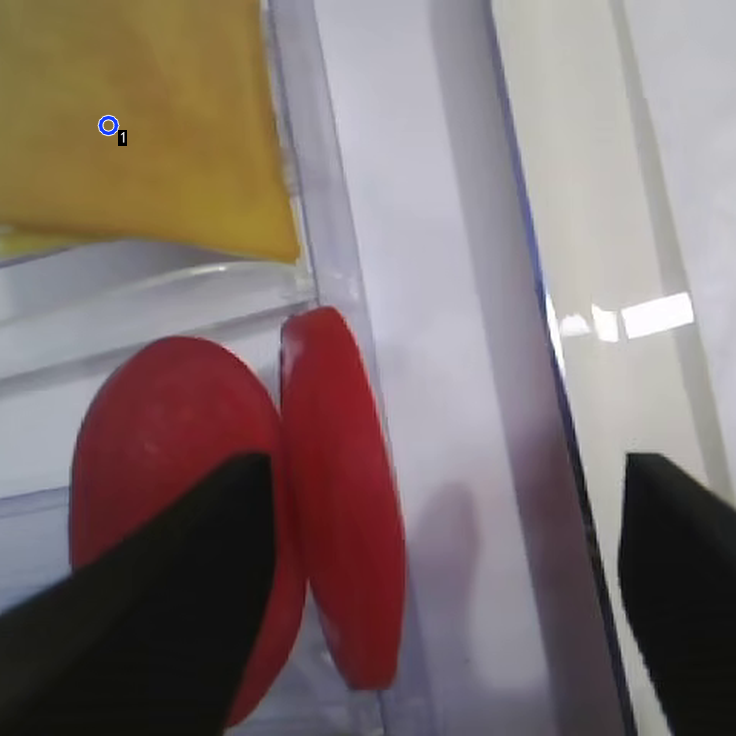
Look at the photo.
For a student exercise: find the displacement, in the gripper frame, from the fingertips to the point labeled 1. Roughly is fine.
0.07 m to the left, 0.05 m up, 0.07 m forward

